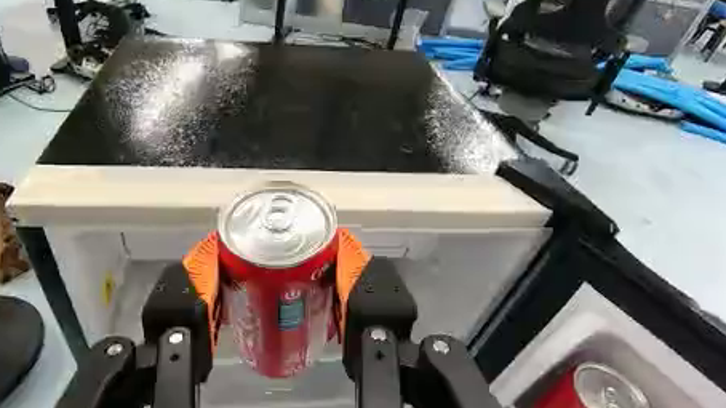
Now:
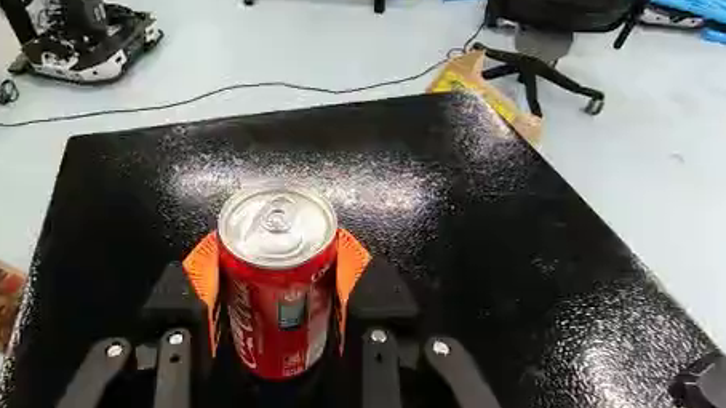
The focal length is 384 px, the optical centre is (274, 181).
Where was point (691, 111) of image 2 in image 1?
[661, 184]
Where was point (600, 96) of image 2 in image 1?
[575, 158]
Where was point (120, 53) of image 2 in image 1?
hidden
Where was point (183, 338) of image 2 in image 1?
on the gripper
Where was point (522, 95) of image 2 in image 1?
hidden
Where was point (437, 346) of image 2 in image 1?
on the gripper
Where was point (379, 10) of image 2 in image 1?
hidden
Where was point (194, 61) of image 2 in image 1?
hidden
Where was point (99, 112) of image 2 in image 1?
hidden
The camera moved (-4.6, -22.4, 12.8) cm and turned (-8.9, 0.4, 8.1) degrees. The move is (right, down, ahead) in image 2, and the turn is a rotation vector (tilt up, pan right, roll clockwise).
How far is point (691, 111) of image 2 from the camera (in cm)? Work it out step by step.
Same point in image 1: (661, 184)
Lens distortion: too large to triangulate
Depth by eye ≈ 173.4 cm
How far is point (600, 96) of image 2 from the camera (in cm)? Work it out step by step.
Same point in image 1: (575, 158)
Lens distortion: small
Corrected for the turn = (575, 158) rotated by (8.9, -0.4, -8.1) degrees = (569, 54)
Parallax in y = 54 - 96 = -42 px
Pixels from centre = 54 - 181 = -127 px
Depth = (focal length * move down - pixels from centre * move ahead) / parallax = (384 * (-22.4) - (-127) * 12.8) / (-42) = (-8601.6 - (-1625.6)) / (-42) = -6976 / (-42) = 166.1 cm
